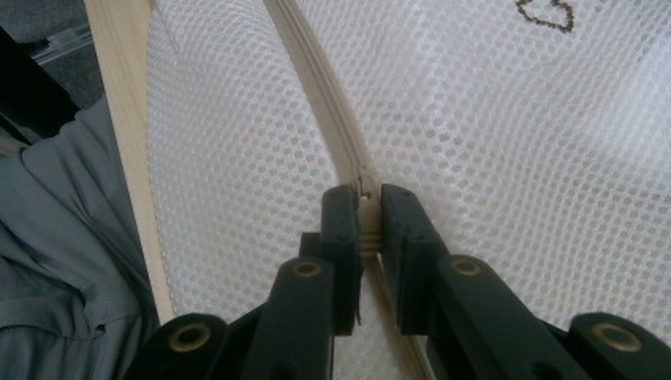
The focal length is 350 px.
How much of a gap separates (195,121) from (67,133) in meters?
0.19

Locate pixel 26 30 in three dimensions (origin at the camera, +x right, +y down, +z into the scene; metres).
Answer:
(-1.032, -0.530, 1.145)

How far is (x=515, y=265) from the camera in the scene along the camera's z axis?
115 millimetres

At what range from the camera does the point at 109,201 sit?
239mm

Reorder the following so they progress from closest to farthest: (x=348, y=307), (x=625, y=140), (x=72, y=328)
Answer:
(x=348, y=307)
(x=625, y=140)
(x=72, y=328)

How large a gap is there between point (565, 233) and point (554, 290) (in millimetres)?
22

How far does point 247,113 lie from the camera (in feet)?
0.41

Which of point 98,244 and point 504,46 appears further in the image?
point 98,244

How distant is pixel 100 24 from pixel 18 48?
0.19m

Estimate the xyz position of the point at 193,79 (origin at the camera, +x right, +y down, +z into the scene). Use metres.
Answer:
(-0.061, -0.048, 0.149)

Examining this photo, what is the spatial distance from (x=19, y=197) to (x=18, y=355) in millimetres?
109

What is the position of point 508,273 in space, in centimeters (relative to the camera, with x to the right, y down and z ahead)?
(5.7, 2.8, 11.3)

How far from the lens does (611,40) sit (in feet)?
0.43

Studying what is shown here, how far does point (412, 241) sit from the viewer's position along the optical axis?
76 mm

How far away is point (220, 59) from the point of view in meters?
0.14

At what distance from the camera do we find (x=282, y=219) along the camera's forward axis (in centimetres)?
10.5

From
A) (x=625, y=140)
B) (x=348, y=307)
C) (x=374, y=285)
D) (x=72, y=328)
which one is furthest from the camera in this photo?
(x=72, y=328)

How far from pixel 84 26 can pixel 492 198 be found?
1.47 meters

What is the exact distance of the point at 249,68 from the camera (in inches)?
5.31

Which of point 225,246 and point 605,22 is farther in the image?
point 605,22

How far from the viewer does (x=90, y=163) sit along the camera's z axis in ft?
0.81

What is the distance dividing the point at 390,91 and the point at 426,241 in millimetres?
72

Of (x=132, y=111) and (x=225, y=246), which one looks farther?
(x=132, y=111)
